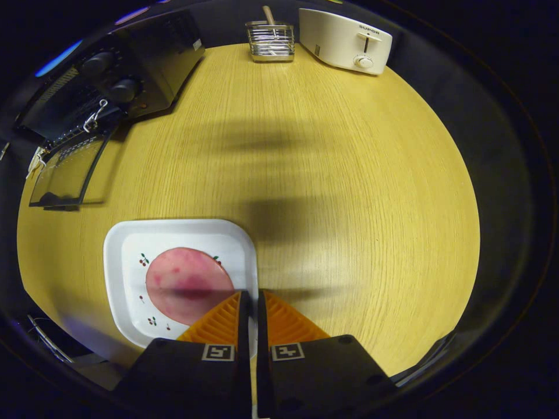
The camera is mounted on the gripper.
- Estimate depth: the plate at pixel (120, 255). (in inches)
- 5.5 in
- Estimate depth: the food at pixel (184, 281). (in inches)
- 5.5 in
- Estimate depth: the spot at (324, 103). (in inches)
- 7.6 in
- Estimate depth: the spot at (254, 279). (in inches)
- 5.3 in
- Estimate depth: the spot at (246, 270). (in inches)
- 5.7 in
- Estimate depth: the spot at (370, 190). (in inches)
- 6.6 in
